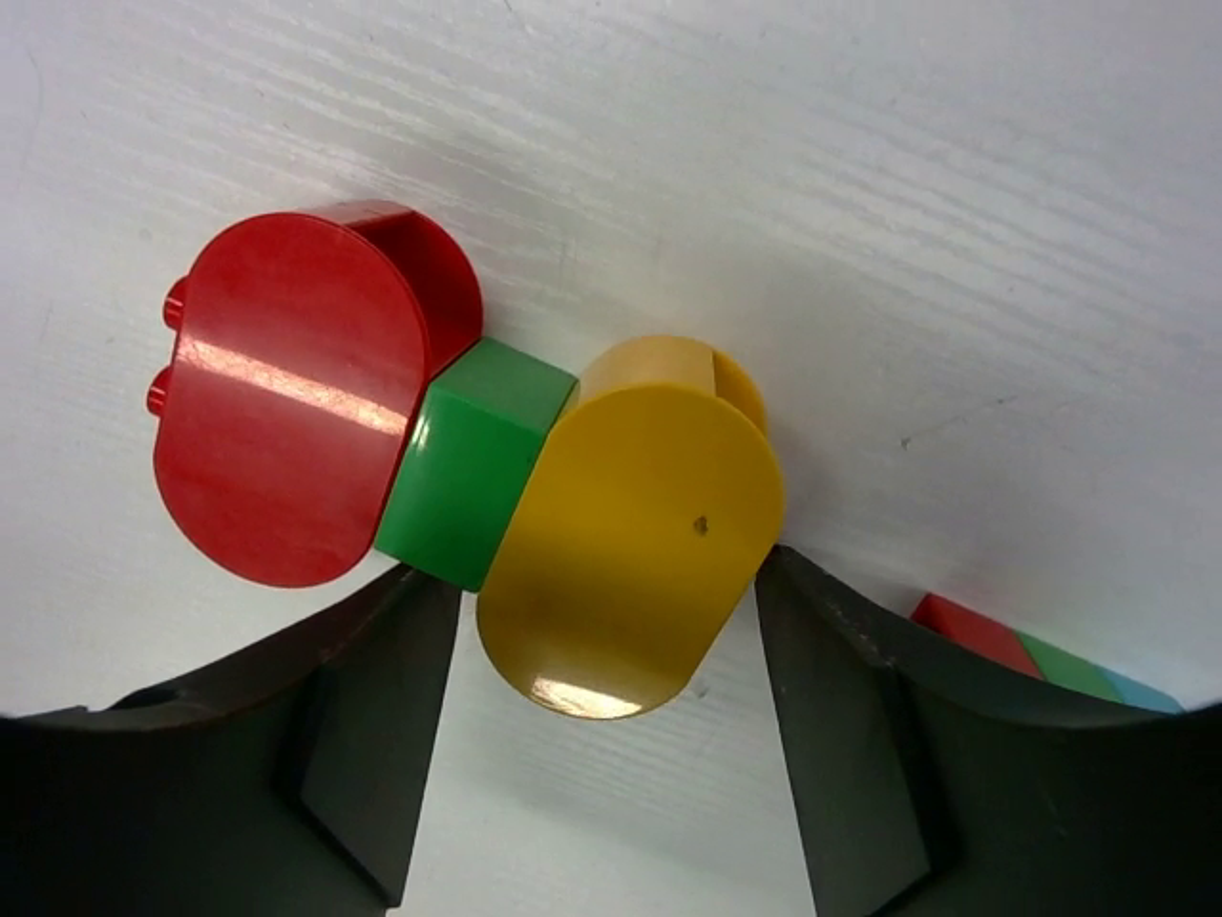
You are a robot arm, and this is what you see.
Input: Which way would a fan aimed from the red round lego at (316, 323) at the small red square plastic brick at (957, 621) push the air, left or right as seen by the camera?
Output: right
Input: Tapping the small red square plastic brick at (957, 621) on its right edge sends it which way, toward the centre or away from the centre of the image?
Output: toward the centre
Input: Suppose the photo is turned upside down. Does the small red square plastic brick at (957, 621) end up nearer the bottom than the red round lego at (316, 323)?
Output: no
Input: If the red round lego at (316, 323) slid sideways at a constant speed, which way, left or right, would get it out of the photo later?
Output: right
